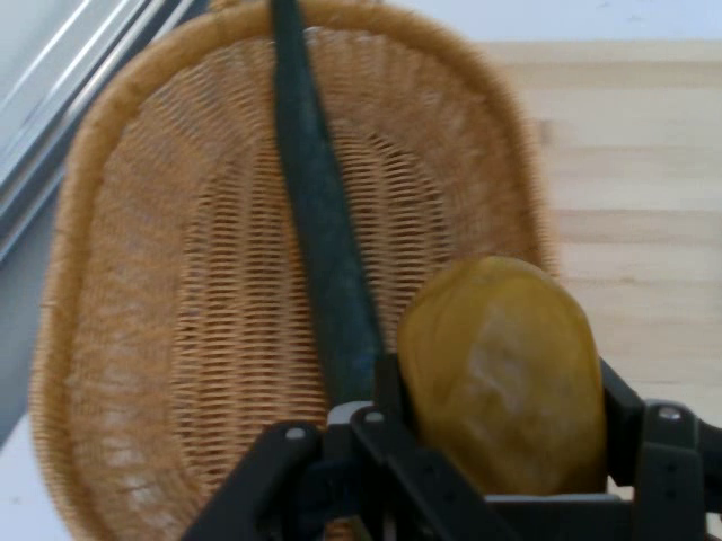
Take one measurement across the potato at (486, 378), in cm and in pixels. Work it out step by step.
Actual span ~ 4.3 cm
Edges: (406, 385), (599, 369)
Apparent span = sqrt((599 - 406)**2 + (385 - 369)**2) = 194 px
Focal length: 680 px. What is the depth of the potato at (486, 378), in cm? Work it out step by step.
Depth = focal length * actual span / apparent span = 680 * 4.3 / 194 = 15.1 cm
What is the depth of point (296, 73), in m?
0.402
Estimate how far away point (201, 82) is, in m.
0.431
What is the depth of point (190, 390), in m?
0.388
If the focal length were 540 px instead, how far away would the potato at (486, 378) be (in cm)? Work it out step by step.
Depth = focal length * actual span / apparent span = 540 * 4.3 / 194 = 12.0 cm
